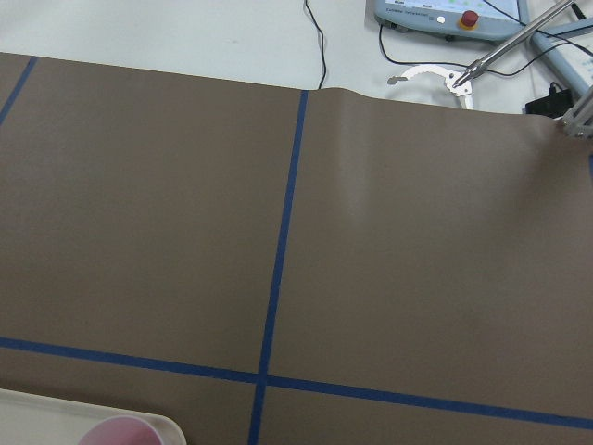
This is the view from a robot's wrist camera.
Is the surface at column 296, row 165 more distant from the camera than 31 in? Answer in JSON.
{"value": false}

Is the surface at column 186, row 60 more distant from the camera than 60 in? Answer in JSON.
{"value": false}

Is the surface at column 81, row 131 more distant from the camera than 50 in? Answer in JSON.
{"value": false}

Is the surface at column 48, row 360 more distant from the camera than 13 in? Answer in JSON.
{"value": true}

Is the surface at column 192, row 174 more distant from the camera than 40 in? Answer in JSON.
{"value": false}

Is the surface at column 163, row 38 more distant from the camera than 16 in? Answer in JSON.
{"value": true}

